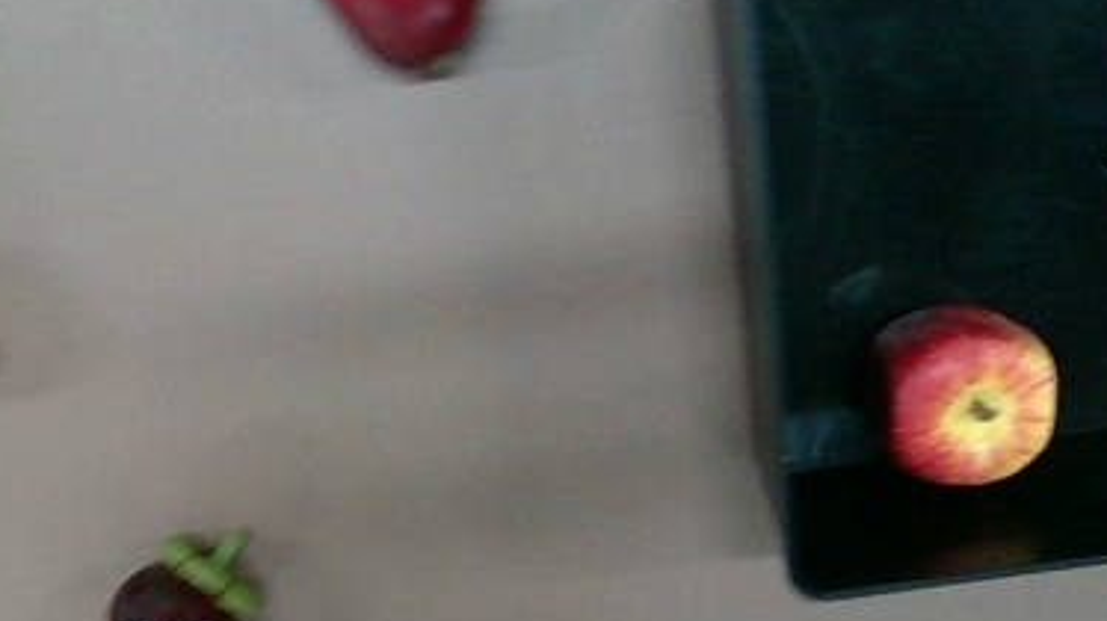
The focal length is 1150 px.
How wide should I open the fingers to get around the apple at 972,385? Tell me briefly.
The true width of the apple at 972,385 is 2.5 in.
Now find how far the apple at 972,385 is from the dark red fruit at 184,607. Use a full sentence.
The distance separating the dark red fruit at 184,607 and the apple at 972,385 is roughly 13.1 in.
Which sits closer to the camera, the apple at 972,385 or the dark red fruit at 184,607, in this frame? Use a full sentence.
From the camera's viewpoint, the closer of the apple at 972,385 and the dark red fruit at 184,607 is the apple.
